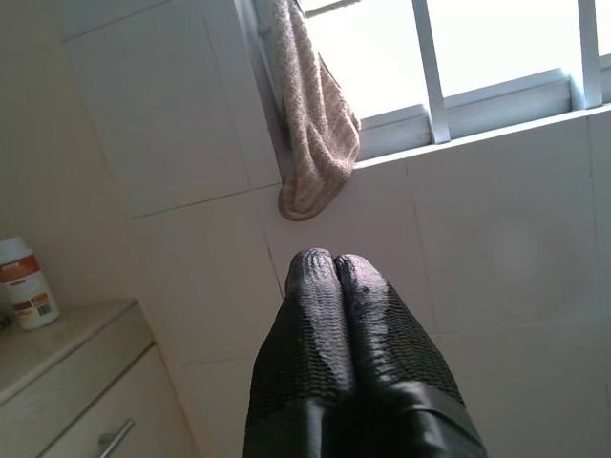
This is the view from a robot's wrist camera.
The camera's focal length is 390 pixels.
<question>Compute the depth of the surface at (x=181, y=74) in camera coordinates.</question>
<answer>About 484 mm</answer>
<question>Please report the distance between the lens and the surface at (x=226, y=81).</question>
<answer>About 474 mm</answer>
<question>Range to the surface at (x=572, y=26)?</question>
<answer>About 467 mm</answer>
<question>Say the depth of the surface at (x=233, y=57).</question>
<answer>About 466 mm</answer>
<question>What depth does the camera see the surface at (x=393, y=180) at?</question>
<answer>About 473 mm</answer>
<question>Is the surface at (x=240, y=125) more than 300 mm from where the picture was taken? (Y/N)</question>
<answer>Y</answer>
<question>What's the camera depth reading for the surface at (x=334, y=95)?</question>
<answer>About 501 mm</answer>
<question>Kindly provide the distance between the surface at (x=334, y=95) and the surface at (x=240, y=125).</question>
<answer>About 129 mm</answer>
